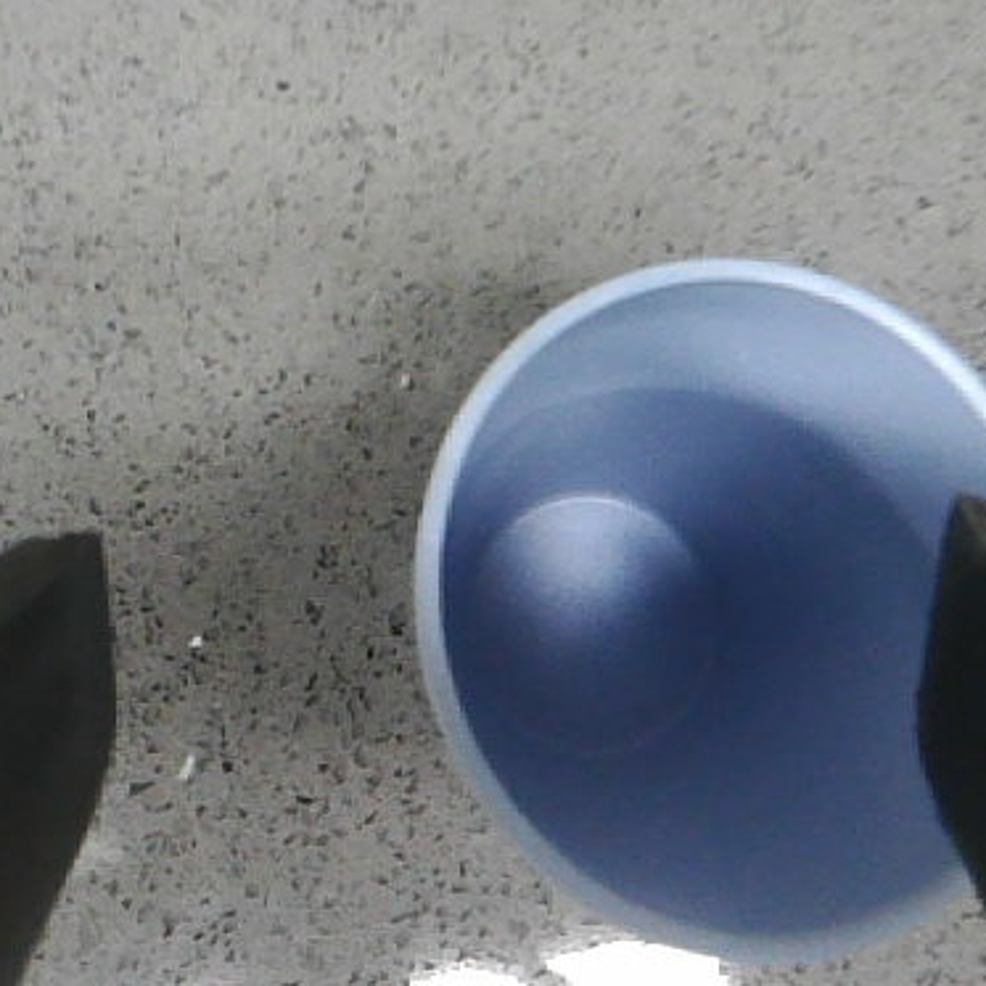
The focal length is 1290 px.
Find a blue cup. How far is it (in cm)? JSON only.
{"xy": [696, 479], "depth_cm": 23.6}
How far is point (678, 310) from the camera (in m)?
0.170
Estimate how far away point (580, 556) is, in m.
0.253
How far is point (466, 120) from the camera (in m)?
0.275
